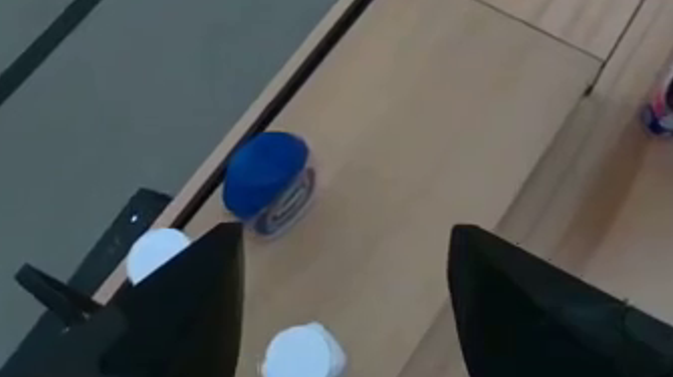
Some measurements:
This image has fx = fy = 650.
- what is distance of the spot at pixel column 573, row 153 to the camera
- 56.5 cm
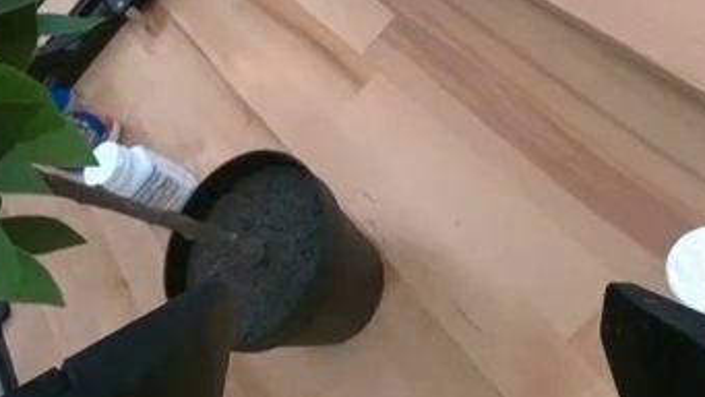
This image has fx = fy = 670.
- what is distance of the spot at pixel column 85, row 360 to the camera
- 7.6 cm
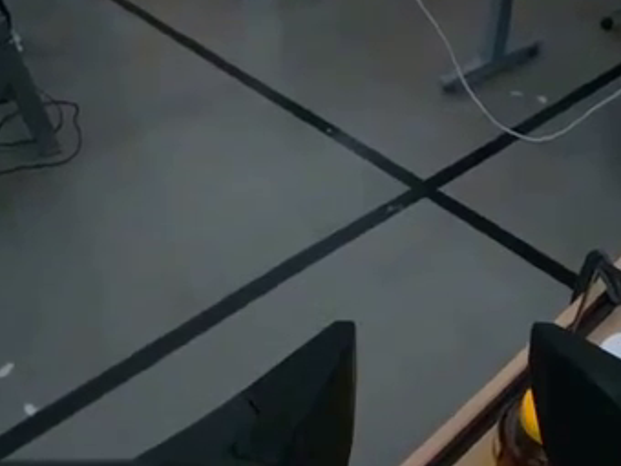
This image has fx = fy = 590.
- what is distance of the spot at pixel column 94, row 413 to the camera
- 161.6 cm
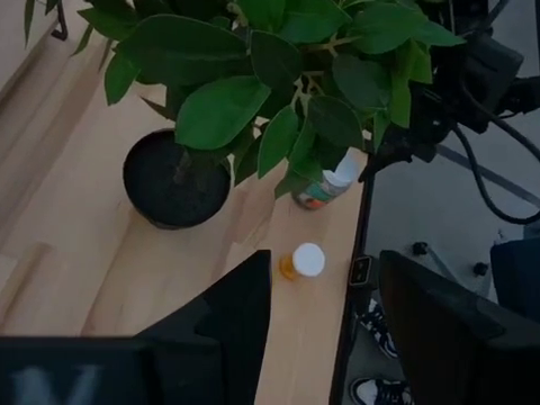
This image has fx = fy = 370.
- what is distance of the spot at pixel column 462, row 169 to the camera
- 190.5 cm
